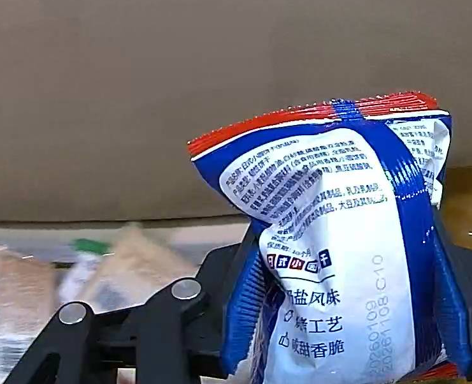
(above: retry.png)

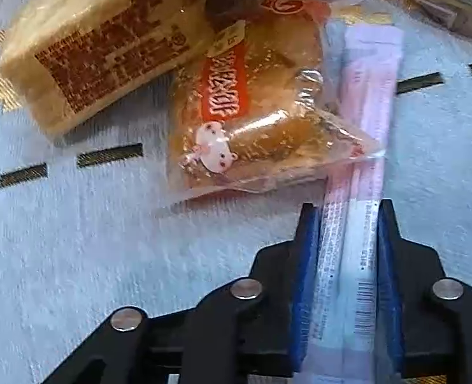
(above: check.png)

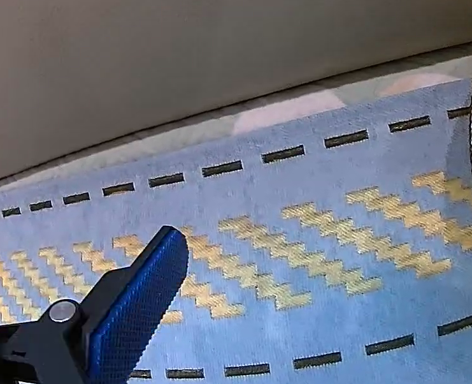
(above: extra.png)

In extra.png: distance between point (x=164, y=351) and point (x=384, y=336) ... 117mm
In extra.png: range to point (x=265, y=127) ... 232mm
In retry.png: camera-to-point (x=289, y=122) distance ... 108mm
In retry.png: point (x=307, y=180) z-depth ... 96mm
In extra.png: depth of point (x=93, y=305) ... 80mm
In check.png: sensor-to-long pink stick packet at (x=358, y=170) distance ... 123mm
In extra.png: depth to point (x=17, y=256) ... 264mm
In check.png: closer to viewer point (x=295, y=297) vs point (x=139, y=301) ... point (x=295, y=297)
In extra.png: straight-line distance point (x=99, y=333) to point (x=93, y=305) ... 9mm
